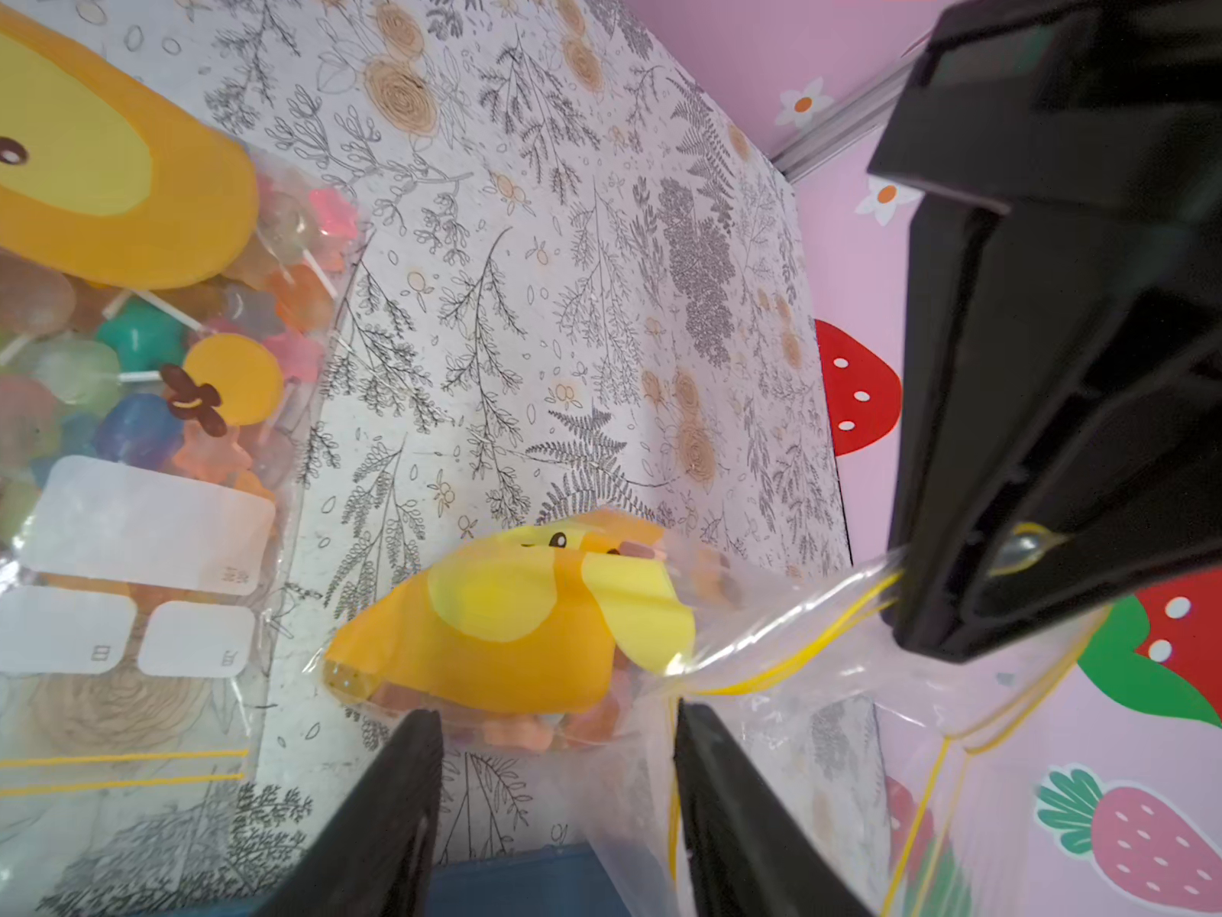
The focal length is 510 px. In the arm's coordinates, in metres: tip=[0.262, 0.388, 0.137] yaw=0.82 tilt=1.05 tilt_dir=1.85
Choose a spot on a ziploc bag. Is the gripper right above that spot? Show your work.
Ziploc bag: at (88, 284)
Where the gripper would land: (328, 705)
Offset right in the picture ≈ -0.091 m
Offset up in the picture ≈ 0.104 m
Picture right, in the arm's axes = (cos(yaw), sin(yaw)) = (cos(0.82), sin(0.82)) = (0.682, 0.731)
Picture up, in the arm's axes = (-sin(yaw), cos(yaw)) = (-0.731, 0.682)
Move = offset right × picture right + offset up × picture up = -0.091 × (0.682, 0.731) + 0.104 × (-0.731, 0.682) = (-0.138, 0.004) m
Goal = tip + move = (0.262, 0.388) + (-0.138, 0.004) = (0.124, 0.392) m
Distance to move = √((-0.138)² + 0.004²) = 0.138 m
Lined up (within 0.02 m)? 0.138 ≥ 0.02, so no
